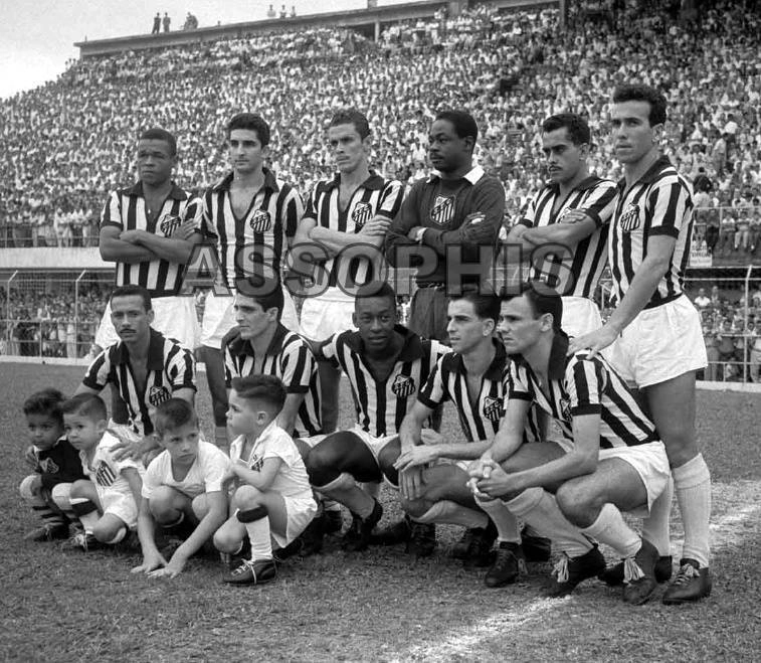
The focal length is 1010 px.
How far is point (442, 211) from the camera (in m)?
5.48
